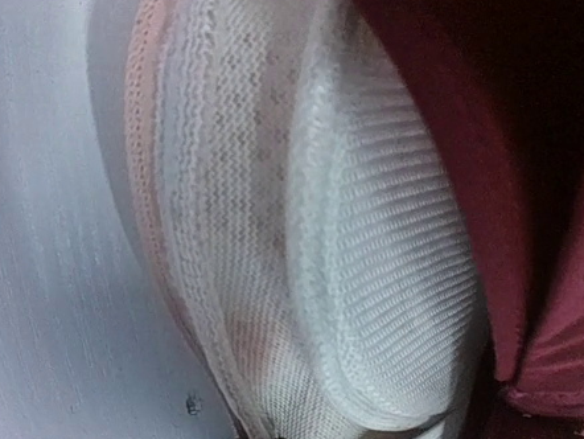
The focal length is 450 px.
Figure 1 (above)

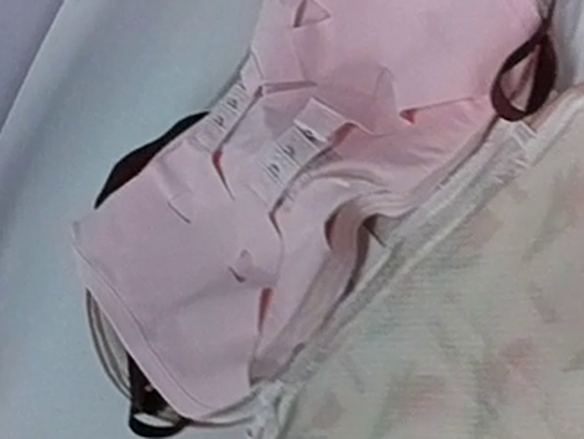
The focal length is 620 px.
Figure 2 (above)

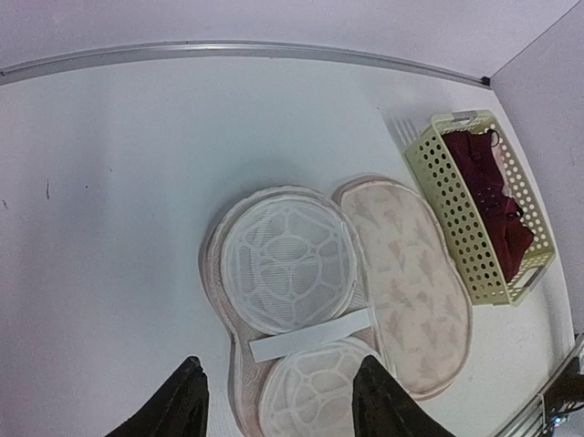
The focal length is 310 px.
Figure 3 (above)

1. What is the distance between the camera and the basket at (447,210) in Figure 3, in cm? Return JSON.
{"estimate_cm": 40.6}
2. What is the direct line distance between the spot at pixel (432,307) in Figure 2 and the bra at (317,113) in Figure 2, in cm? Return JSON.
{"estimate_cm": 10.2}
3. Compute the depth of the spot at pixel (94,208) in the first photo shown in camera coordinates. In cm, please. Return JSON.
{"estimate_cm": 7.3}
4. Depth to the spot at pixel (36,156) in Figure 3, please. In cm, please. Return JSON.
{"estimate_cm": 29.1}
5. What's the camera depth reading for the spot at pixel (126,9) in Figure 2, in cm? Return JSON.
{"estimate_cm": 49.9}
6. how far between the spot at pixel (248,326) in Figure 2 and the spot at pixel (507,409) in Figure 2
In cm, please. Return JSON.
{"estimate_cm": 12.1}
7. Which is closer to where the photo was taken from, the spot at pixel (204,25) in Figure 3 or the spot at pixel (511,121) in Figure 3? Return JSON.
{"estimate": "spot at pixel (204,25) in Figure 3"}
